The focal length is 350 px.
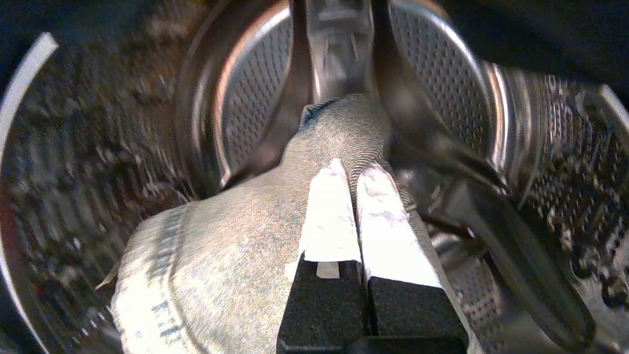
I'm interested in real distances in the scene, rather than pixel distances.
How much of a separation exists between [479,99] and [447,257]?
272 mm

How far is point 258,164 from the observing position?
63.7 centimetres

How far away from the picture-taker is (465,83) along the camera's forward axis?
57.2cm

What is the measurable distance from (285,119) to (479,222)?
0.358 metres

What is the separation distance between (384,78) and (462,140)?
6.81 inches

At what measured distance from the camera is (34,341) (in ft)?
0.868

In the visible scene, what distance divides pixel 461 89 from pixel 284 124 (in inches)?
12.02

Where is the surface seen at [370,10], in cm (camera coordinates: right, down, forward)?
(8.6, -25.3, 52.7)

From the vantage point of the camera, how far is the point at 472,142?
59.4 cm

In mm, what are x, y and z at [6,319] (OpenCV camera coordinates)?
(-217, 101, 246)

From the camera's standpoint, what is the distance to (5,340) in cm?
24.5

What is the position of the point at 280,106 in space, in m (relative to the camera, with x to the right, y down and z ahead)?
(-0.059, -0.124, 0.613)

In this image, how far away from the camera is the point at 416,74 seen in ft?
1.925

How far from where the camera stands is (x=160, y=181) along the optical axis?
1.823 ft

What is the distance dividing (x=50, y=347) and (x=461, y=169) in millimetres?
577

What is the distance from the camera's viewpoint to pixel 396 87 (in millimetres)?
581

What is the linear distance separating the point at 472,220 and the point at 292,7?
43.8 centimetres

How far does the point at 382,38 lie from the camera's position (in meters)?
0.558
